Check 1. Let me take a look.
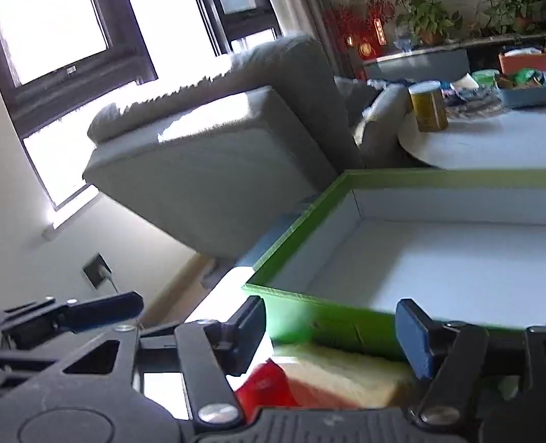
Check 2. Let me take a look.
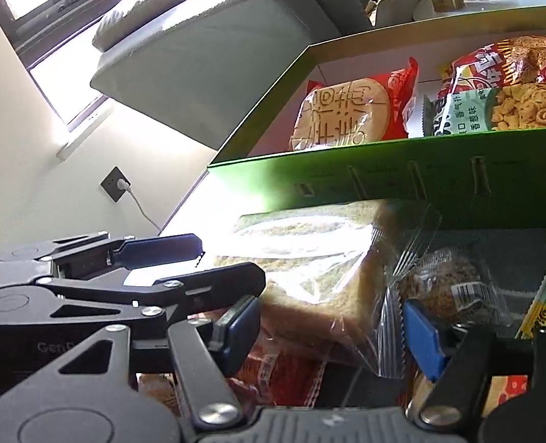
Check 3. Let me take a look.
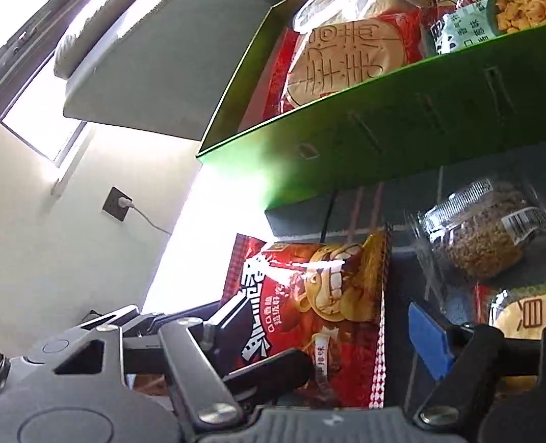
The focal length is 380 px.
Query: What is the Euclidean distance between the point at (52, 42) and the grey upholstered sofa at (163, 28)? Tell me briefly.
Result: Straight line: 0.884 m.
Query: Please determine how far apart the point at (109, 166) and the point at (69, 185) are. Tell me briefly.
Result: The distance is about 0.160 m.
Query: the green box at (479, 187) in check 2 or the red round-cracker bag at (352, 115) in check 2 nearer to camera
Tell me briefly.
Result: Going with the green box.
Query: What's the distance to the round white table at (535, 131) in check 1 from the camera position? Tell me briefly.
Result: Its depth is about 0.681 m.
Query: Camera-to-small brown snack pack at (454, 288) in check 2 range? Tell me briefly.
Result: Approximately 0.154 m.
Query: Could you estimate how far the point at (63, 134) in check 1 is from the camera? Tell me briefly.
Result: Depth: 1.159 m.
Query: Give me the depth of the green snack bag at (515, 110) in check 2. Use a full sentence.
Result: The green snack bag at (515, 110) in check 2 sits about 0.188 m away.
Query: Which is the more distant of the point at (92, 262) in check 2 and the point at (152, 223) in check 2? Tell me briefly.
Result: I'd go with the point at (152, 223) in check 2.
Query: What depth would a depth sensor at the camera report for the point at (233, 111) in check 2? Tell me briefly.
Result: The point at (233, 111) in check 2 sits about 0.805 m away.
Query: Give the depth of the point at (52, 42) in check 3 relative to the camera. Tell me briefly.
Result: That's 1.057 m.
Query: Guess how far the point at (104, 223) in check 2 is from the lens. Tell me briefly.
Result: That's 1.114 m.
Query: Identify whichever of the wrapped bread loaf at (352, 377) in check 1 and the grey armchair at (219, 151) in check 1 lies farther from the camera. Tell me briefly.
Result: The grey armchair is more distant.
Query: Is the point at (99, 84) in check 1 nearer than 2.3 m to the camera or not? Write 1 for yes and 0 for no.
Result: 1
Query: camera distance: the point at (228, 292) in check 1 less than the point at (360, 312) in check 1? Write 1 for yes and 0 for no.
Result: 0
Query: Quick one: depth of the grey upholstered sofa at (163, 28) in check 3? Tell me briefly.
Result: Roughly 0.514 m from the viewpoint.
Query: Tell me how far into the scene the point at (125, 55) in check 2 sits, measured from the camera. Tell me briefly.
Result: 0.654 m.
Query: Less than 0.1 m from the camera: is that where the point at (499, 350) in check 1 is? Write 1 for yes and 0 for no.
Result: 1
